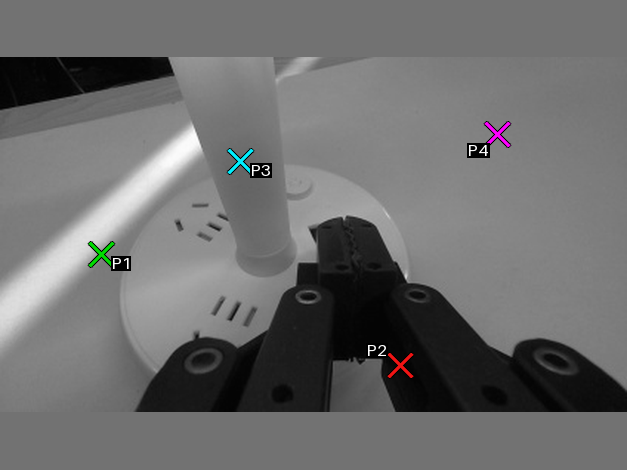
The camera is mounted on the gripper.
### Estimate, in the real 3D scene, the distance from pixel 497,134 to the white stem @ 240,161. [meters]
0.216m

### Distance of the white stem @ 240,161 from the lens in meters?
0.085m

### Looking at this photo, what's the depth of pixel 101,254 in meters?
0.162m

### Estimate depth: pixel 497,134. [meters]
0.228m

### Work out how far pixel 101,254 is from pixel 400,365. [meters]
0.158m

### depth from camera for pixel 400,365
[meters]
0.071m

